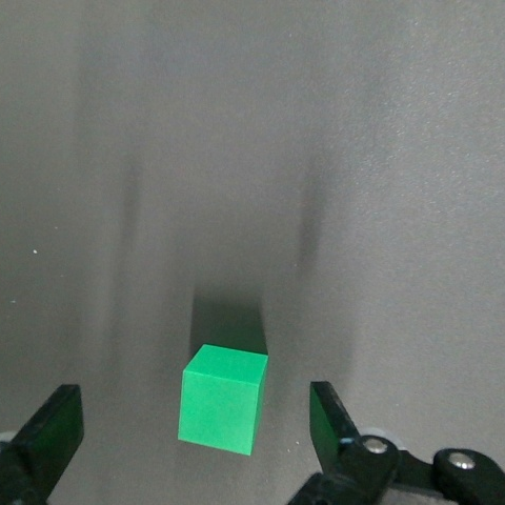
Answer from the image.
What is the projected distance from the fingertips to the green cube near (222, 400) along the approach direction? 1.5 cm
so is the green cube near (222, 400) left of the tool tip or what No
